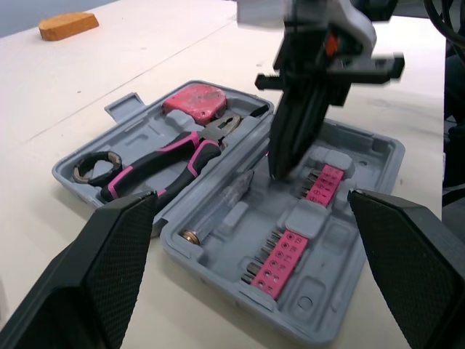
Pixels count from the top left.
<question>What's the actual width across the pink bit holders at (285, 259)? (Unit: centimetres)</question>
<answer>1.6cm</answer>
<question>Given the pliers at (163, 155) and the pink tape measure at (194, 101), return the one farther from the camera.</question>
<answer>It would be the pink tape measure.</answer>
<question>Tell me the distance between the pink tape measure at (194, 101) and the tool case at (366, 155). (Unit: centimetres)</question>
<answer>Best guess: 18.4cm.</answer>
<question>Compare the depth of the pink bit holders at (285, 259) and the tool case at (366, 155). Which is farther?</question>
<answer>The more distant is the tool case.</answer>
